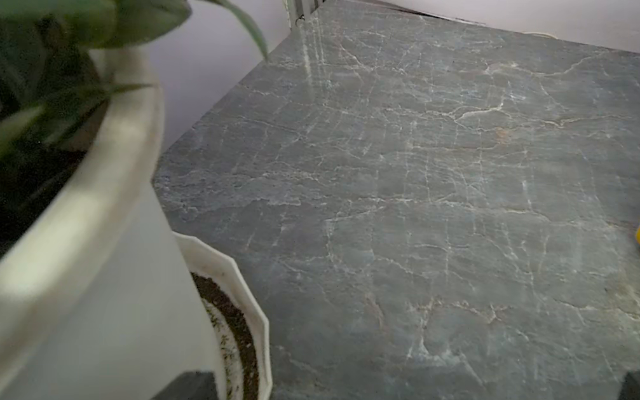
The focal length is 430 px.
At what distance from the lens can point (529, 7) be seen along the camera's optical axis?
1.236 ft

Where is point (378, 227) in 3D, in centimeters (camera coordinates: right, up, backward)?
(3.7, -1.5, -25.4)

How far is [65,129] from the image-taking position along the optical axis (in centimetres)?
10.6

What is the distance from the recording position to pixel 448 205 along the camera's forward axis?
0.841ft

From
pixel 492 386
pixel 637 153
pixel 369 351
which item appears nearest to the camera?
pixel 492 386

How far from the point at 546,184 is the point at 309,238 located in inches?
6.03

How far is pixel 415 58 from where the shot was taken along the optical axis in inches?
14.52

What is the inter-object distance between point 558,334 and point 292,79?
0.27m

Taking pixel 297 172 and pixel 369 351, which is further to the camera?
pixel 297 172

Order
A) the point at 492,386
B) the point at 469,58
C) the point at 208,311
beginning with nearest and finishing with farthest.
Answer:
the point at 492,386
the point at 208,311
the point at 469,58

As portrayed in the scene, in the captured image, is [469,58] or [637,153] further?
[469,58]

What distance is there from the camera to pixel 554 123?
291mm

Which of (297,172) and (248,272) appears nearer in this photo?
(248,272)

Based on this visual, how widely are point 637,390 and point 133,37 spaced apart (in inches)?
4.91

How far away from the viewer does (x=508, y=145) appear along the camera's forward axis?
0.927 ft

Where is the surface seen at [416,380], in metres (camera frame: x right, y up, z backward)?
(0.045, -0.075, -0.197)

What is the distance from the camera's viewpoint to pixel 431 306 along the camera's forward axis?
0.22m

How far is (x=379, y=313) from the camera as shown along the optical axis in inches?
8.67

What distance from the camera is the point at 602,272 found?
212 mm

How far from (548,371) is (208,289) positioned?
169mm

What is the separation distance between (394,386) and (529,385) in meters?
0.06

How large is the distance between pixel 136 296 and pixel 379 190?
172mm

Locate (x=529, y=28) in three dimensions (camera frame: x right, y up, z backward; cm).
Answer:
(21.2, 16.3, -38.7)
